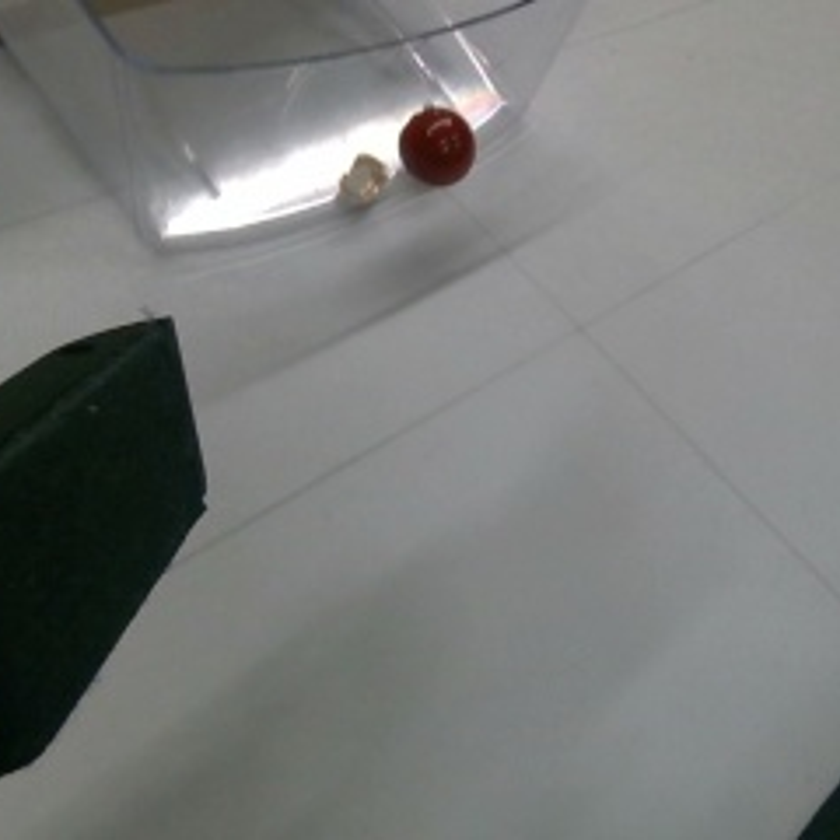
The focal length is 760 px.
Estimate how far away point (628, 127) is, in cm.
24.0
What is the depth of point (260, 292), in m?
0.177
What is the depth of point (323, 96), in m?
0.179
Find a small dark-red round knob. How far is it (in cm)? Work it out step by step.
Location: (435, 141)
Endpoints: (400, 145), (474, 145)
Size in pixels = 474 - 400 = 74 px
Actual size ≈ 1.6 cm
Distance from the camera = focal length · actual size / size in pixels = 760 · 1.6 / 74 = 16.4 cm
